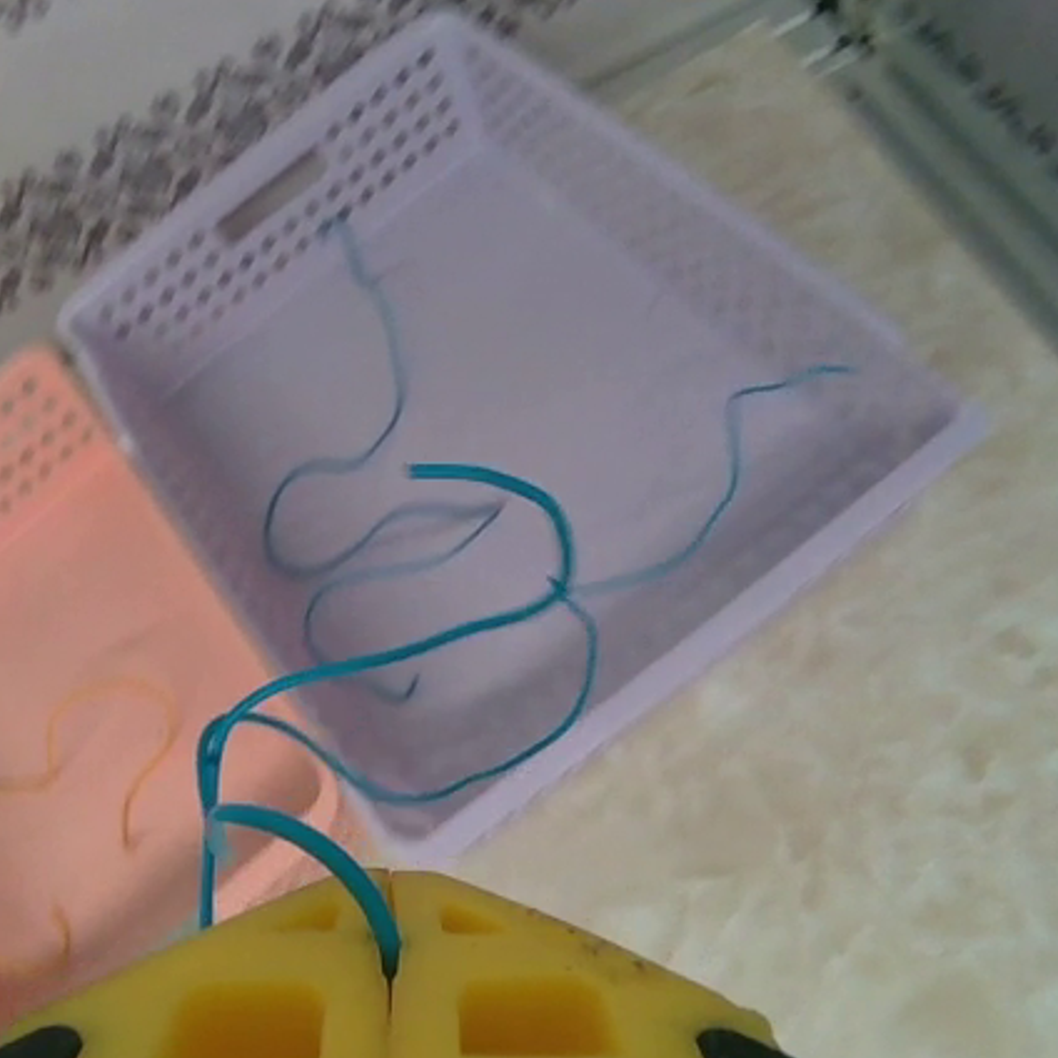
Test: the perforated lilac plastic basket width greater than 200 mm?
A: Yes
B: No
A: Yes
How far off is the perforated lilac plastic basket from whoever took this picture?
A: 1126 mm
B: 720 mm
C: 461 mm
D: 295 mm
C: 461 mm
